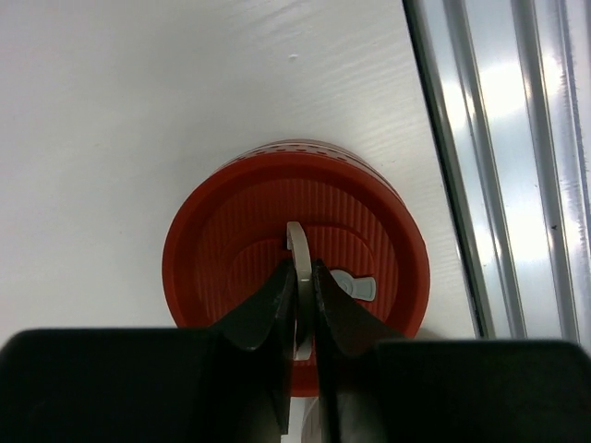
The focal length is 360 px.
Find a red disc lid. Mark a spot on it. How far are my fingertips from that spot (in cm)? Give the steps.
Where the fingertips would meet: at (302, 268), depth ≈ 14.9 cm
Red disc lid: at (224, 246), depth ≈ 15.3 cm
Forward = object depth - fingertip depth = 15.3 - 14.9 = 0.4 cm
Right of the fingertips ≈ -3.3 cm
Down from the fingertips ≈ -0.9 cm
Distance = √(forward² + right² + down²) = √(0.4² + (-3.3)² + (-0.9)²) = 3.4 cm
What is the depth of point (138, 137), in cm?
19.8
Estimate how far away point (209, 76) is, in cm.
18.6
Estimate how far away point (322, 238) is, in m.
0.148
